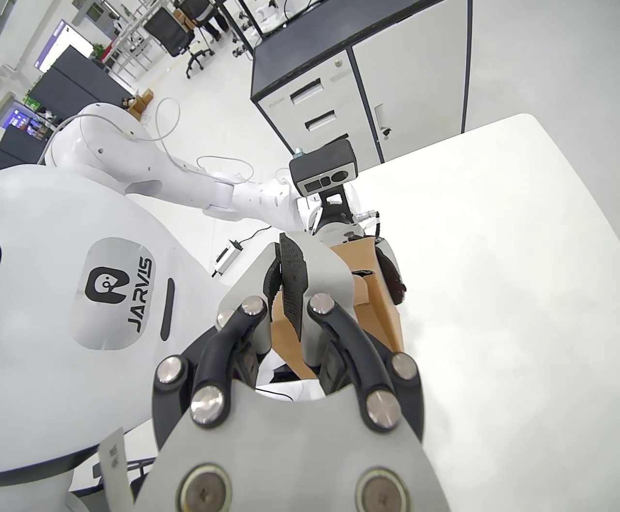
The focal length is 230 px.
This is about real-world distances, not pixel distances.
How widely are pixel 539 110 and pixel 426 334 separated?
1607 mm

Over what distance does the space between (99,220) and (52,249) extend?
0.05m

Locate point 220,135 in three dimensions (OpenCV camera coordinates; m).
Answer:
(-0.907, -1.247, 2.525)

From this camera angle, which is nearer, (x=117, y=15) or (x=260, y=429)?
(x=260, y=429)

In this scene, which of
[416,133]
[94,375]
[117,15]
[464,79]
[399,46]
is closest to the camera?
[94,375]

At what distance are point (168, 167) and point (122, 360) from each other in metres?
0.31

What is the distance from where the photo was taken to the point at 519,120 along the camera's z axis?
58.8cm

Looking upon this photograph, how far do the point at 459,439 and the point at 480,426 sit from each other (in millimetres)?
49

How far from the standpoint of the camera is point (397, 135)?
3.441 feet

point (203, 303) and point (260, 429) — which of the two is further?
point (203, 303)

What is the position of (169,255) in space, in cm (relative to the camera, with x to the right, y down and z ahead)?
(-15.7, 0.8, 27.3)

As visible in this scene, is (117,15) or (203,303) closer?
(203,303)

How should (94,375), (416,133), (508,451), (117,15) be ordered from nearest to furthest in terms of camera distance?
(94,375) < (508,451) < (416,133) < (117,15)

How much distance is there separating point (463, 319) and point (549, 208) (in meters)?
0.33

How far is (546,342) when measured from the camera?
0.42 m

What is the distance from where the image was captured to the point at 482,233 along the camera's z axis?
54.7cm

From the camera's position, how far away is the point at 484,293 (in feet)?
1.66

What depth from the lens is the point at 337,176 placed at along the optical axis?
0.739ft

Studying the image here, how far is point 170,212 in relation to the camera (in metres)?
2.58

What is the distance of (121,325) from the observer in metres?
0.20

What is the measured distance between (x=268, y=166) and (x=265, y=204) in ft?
5.51

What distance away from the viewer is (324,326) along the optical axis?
0.08 meters

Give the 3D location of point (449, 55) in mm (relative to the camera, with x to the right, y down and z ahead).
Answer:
(505, -667, 737)
